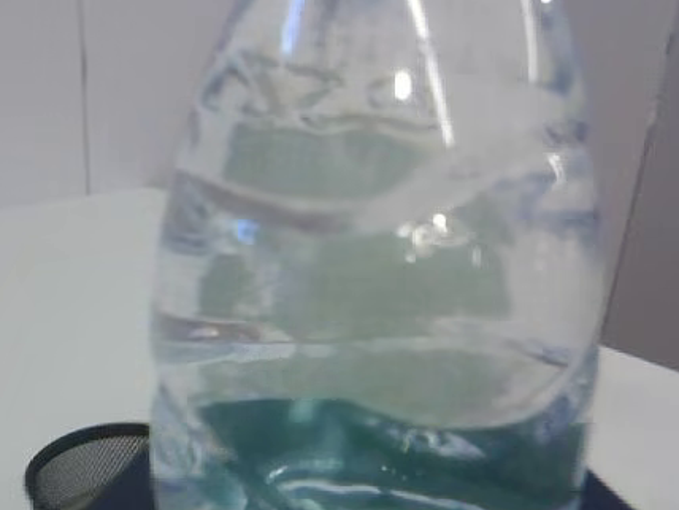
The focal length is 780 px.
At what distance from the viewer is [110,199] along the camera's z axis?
118.8 centimetres

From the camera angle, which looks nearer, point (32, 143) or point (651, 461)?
point (651, 461)

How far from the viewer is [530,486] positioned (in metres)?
0.10

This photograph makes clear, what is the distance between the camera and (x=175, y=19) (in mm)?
1145

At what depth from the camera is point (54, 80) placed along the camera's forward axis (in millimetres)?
1034

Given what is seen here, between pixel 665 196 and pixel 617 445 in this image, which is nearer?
pixel 617 445

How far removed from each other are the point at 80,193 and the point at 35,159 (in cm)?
8.2

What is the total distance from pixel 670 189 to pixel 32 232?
1364 millimetres

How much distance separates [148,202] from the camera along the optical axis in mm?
1189

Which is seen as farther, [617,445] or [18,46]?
[18,46]

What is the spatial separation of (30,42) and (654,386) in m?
0.83

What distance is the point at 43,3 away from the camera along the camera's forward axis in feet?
3.26

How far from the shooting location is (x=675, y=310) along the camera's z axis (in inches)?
70.53

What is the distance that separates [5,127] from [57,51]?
12.0 cm

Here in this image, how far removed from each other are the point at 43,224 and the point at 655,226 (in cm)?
135.2

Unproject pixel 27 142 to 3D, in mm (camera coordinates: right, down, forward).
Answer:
(-409, -148, 1034)

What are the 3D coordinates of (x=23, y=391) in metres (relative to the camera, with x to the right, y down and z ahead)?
(-0.259, 0.112, 0.640)

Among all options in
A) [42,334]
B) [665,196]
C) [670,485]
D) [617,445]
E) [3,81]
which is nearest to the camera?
[670,485]

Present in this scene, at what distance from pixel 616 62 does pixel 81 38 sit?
108.8 cm

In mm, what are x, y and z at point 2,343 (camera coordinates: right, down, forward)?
(-307, 81, 715)

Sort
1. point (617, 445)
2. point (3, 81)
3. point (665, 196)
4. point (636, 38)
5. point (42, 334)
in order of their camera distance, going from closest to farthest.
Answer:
point (617, 445) → point (42, 334) → point (3, 81) → point (636, 38) → point (665, 196)

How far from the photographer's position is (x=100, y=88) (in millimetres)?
1089

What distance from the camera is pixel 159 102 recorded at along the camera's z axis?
117.0cm
